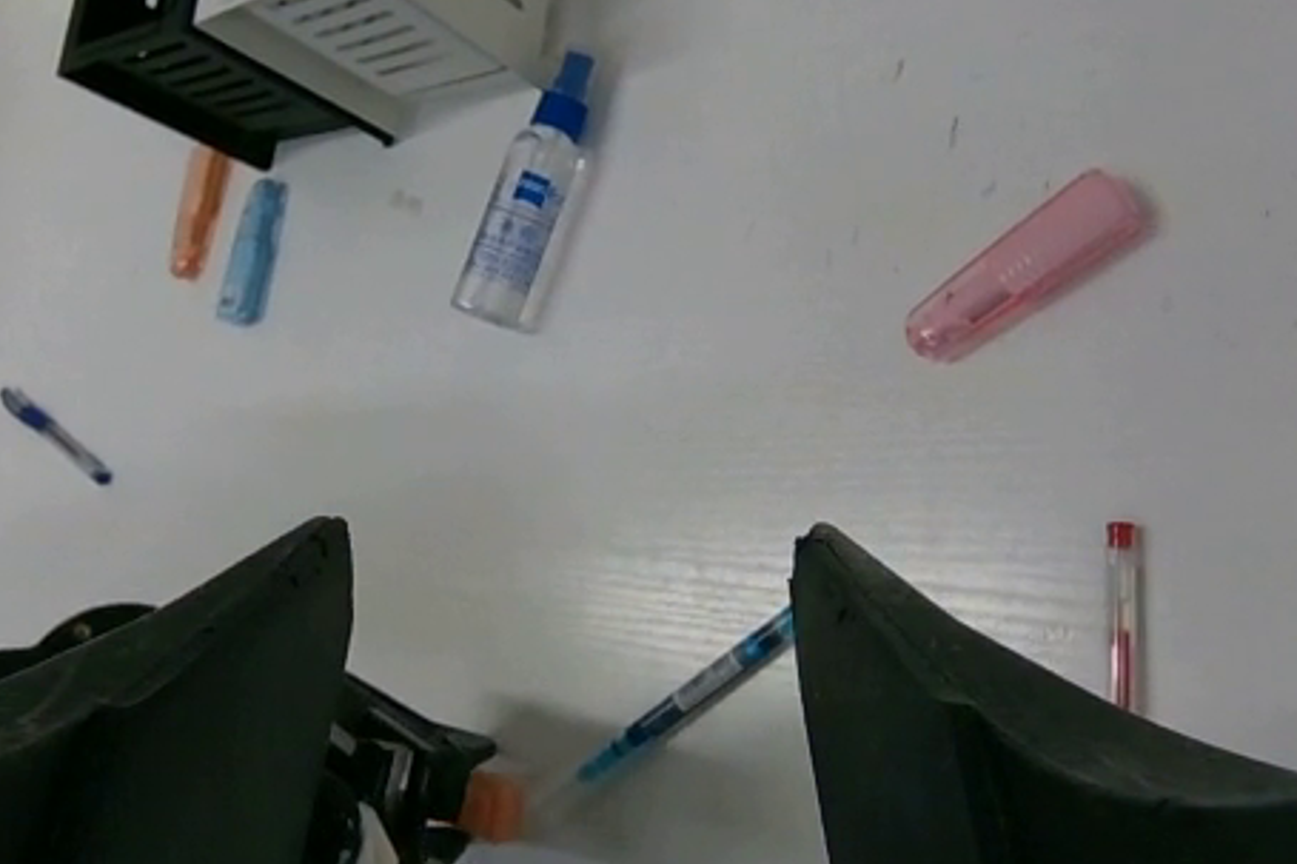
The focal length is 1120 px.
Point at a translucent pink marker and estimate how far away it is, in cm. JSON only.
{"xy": [1096, 220], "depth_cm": 36.4}
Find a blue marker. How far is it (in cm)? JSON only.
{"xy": [654, 728], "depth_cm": 42.3}
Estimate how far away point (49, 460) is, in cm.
71.9
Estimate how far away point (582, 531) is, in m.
0.47
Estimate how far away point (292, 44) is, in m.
0.50
